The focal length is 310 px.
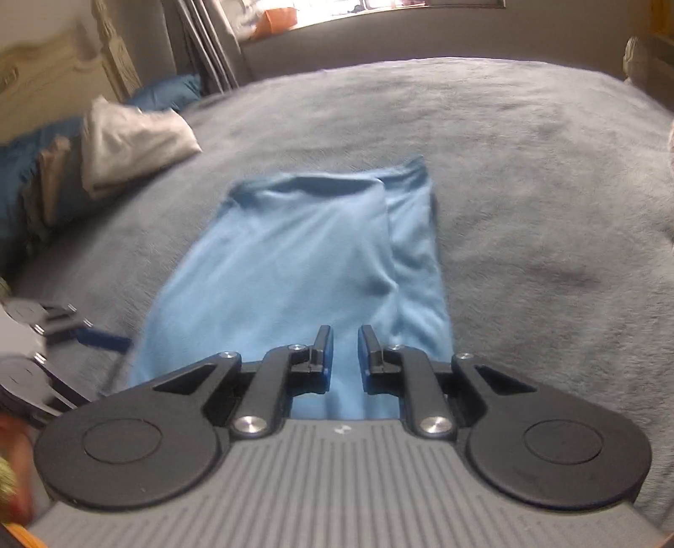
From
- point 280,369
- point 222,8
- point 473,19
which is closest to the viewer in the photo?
point 280,369

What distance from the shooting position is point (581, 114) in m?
0.346

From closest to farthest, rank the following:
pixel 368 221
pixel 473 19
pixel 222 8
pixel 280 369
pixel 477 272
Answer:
1. pixel 280 369
2. pixel 477 272
3. pixel 368 221
4. pixel 473 19
5. pixel 222 8

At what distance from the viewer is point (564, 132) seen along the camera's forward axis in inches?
12.40

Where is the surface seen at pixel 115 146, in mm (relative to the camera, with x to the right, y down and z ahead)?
(-446, -225, 462)

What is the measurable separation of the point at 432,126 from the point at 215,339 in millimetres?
362

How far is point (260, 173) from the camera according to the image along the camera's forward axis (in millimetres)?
389

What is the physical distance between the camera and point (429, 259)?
8.56 inches

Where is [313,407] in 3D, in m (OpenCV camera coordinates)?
(-0.016, 0.074, 0.147)

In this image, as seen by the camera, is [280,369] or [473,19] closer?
[280,369]

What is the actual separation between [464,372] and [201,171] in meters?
0.492

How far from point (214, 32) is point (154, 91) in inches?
27.09

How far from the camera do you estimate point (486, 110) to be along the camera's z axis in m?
0.391

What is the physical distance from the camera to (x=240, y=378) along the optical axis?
80mm

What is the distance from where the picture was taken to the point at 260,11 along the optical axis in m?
1.451

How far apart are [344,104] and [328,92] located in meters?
0.116

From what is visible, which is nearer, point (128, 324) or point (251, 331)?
point (251, 331)

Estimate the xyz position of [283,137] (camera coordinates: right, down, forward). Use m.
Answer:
(-0.096, -0.196, 0.464)

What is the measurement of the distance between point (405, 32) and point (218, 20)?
1.015 m

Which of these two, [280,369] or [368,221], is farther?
[368,221]

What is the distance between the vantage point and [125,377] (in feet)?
0.683

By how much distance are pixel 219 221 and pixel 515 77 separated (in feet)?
1.975

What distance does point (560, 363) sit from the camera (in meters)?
0.145
